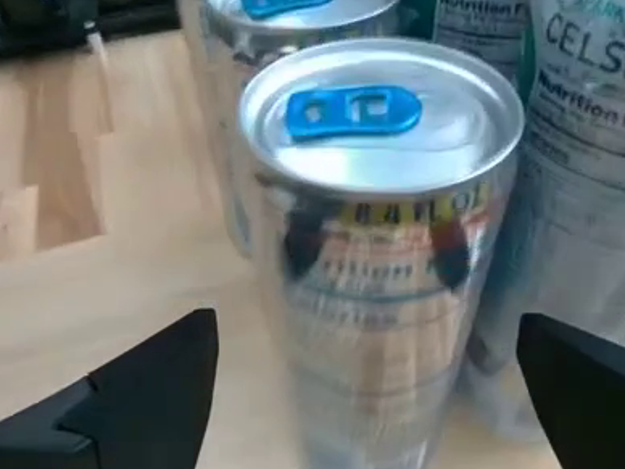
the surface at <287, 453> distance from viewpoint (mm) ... 187
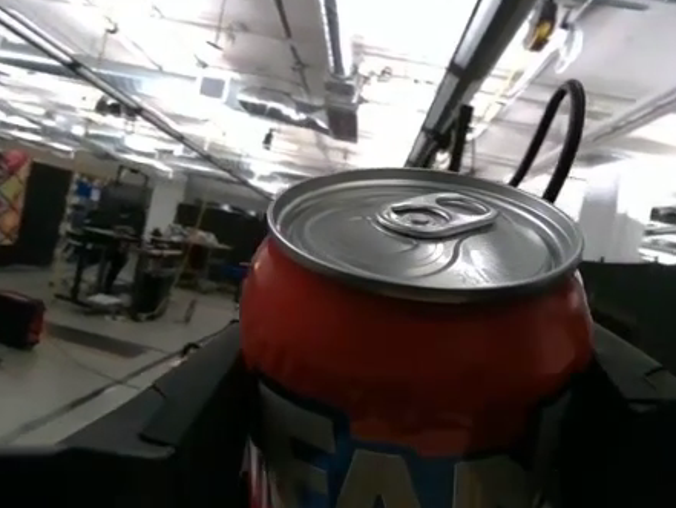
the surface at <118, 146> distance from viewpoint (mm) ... 5313
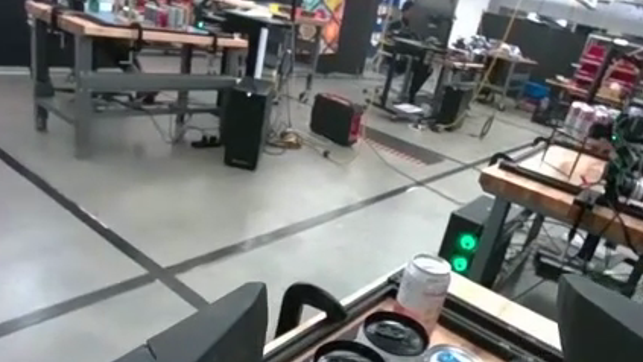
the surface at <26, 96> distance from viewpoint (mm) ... 4415
